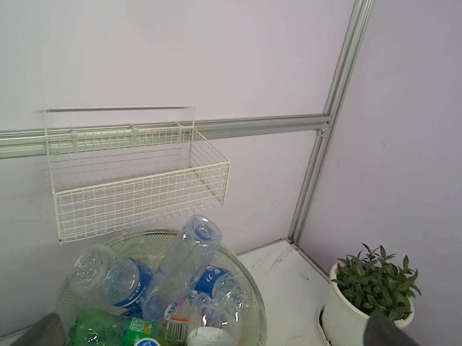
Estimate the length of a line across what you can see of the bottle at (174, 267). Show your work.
Real span ≈ 5.3 cm
Edge pixels: (162, 259), (197, 282)
Span in the image = √((197 - 162)² + (282 - 259)²) = 42 px
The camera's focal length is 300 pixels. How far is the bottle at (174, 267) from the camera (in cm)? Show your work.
Depth = focal length · real span / span in the image = 300 · 5.3 / 42 = 37.9 cm
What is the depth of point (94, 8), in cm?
44.6
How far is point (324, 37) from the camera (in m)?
0.716
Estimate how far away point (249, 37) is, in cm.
60.7
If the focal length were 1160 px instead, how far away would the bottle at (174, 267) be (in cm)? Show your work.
Depth = focal length · real span / span in the image = 1160 · 5.3 / 42 = 146.4 cm
